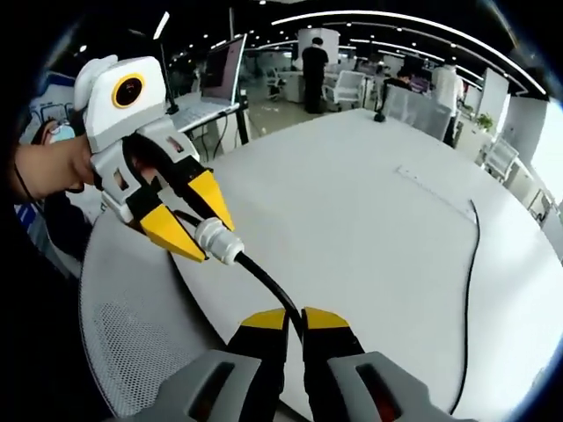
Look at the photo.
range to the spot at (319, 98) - 2828 millimetres
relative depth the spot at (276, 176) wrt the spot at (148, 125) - 342 millimetres
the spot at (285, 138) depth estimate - 612 millimetres
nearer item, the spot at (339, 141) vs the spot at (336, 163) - the spot at (336, 163)
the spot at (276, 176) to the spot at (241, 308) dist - 321 millimetres
